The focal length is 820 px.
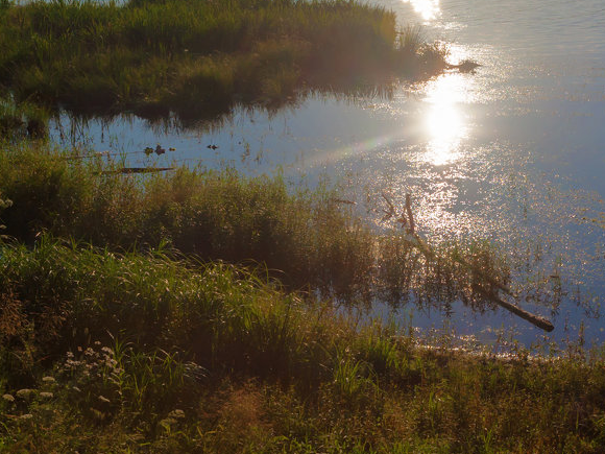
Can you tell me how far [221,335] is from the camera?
6.51 metres

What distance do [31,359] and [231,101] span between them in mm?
11083

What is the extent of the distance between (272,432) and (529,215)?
562 centimetres

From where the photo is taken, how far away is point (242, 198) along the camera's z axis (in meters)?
9.43

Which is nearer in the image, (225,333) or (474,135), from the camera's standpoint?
(225,333)

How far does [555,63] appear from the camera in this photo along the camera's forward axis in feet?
60.7

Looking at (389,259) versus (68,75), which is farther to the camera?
(68,75)

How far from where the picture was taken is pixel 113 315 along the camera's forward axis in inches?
260

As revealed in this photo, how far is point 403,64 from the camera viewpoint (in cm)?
1892

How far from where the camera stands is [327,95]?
17.0 metres

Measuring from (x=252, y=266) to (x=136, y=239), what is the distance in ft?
4.18

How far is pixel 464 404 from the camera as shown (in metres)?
5.74

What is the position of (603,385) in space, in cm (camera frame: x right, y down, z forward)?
(229, 121, 613)

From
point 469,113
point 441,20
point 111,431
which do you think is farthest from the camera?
point 441,20

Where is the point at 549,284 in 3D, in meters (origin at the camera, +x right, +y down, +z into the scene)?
(2.48, 0.58, 8.12)

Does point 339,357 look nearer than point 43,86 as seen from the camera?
Yes

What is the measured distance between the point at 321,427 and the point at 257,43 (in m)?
14.6

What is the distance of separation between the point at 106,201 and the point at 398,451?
552 centimetres

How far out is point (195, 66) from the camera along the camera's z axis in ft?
56.5

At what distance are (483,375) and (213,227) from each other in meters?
3.85

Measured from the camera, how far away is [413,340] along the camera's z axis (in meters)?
7.01

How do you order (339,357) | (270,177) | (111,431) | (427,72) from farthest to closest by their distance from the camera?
(427,72)
(270,177)
(339,357)
(111,431)

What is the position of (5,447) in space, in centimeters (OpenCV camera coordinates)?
(-161, 120, 468)
